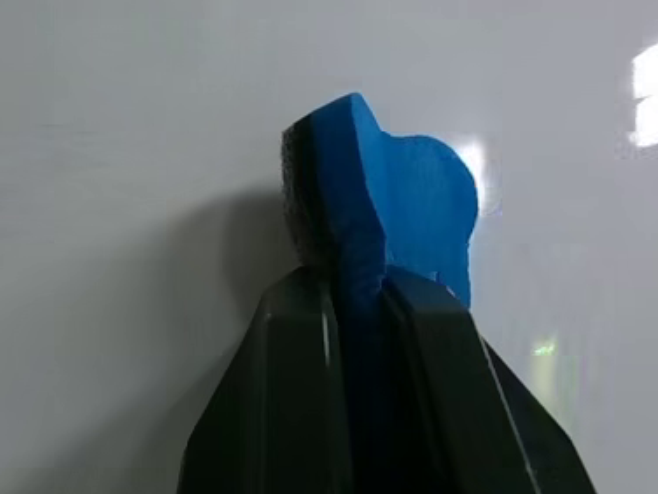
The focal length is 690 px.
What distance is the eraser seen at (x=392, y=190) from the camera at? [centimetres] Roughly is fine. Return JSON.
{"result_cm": 10}
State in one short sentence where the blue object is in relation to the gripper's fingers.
The blue object is held between the two dark gripper fingers.
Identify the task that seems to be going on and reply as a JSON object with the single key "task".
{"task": "wiping a whiteboard with an eraser"}
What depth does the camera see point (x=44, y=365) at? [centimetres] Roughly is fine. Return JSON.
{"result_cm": 10}
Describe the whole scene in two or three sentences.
A dark gripper holds a blue object with a dark, fuzzy-looking layer along one side, which looks like a whiteboard eraser. Behind it is a smooth, glossy, pale grey surface with bright reflections on the right. A soft shadow falls across the surface on the left.
